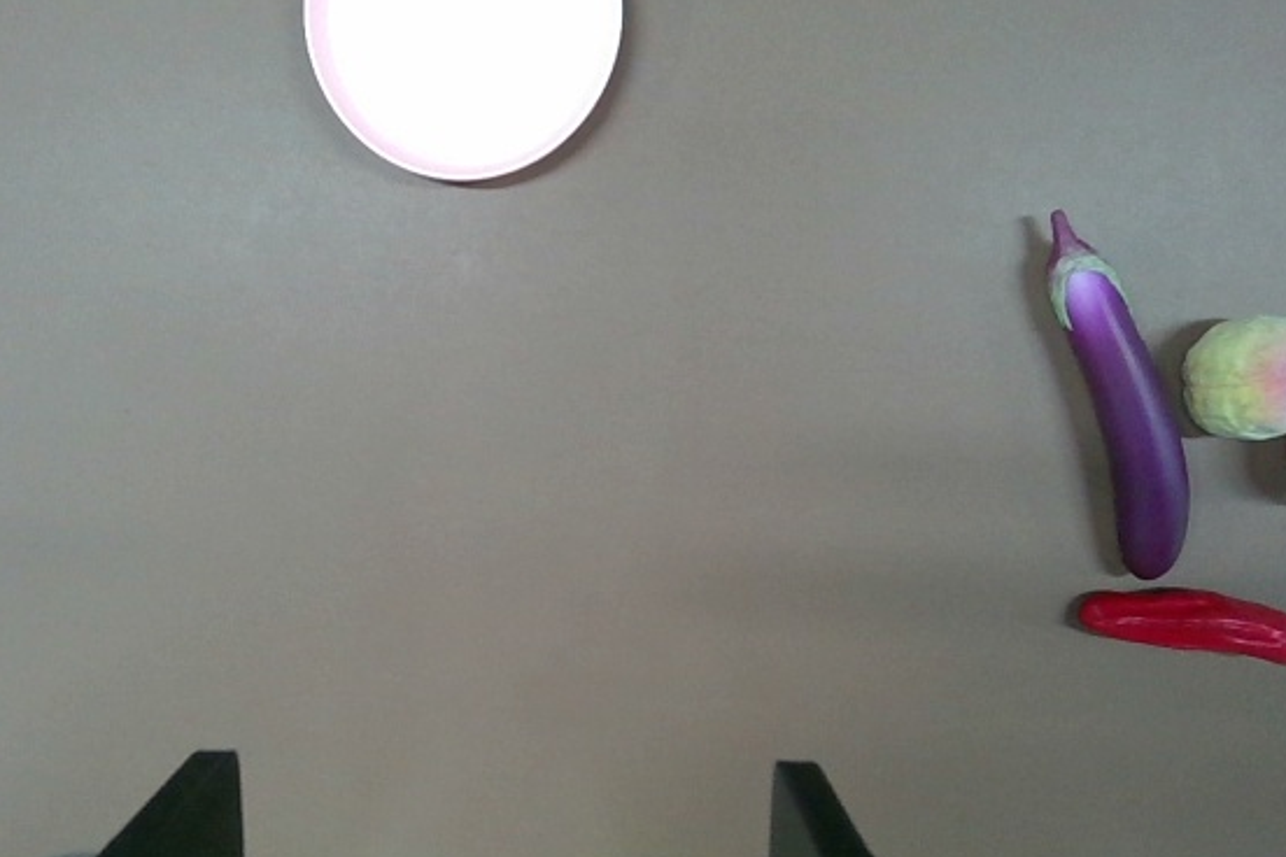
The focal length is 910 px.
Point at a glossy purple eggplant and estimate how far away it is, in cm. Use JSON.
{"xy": [1133, 413], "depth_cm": 56.2}
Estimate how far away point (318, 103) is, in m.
0.593
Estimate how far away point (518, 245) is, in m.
0.602
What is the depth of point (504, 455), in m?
0.630
